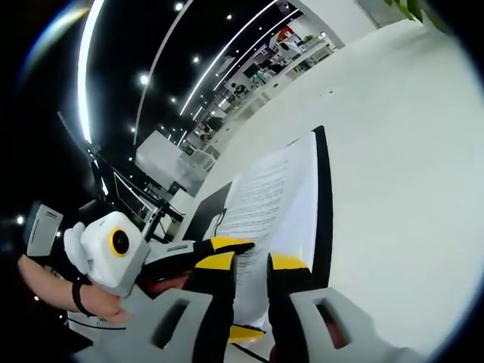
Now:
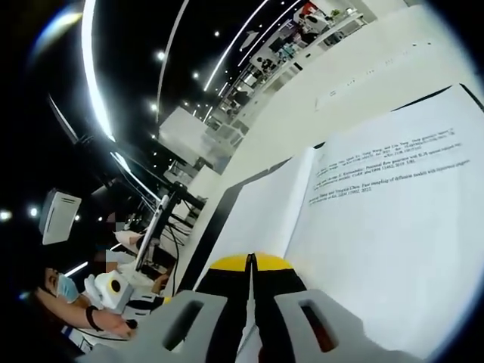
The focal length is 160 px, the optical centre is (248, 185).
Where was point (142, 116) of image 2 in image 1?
[121, 138]
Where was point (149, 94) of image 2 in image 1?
[129, 116]
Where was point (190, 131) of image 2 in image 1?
[165, 155]
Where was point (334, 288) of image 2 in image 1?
[235, 224]
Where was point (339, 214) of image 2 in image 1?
[241, 200]
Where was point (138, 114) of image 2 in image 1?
[118, 136]
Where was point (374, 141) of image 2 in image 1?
[261, 170]
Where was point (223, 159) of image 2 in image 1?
[196, 183]
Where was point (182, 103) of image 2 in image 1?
[159, 127]
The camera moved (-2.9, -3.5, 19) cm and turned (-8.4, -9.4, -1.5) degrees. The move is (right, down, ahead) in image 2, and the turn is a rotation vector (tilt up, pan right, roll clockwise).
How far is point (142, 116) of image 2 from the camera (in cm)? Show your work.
In image 1: (121, 138)
Lens distortion: too large to triangulate
Estimated depth ≈ 313.0 cm
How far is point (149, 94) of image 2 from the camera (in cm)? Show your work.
In image 1: (129, 116)
Lens distortion: too large to triangulate
Estimated depth ≈ 277.0 cm
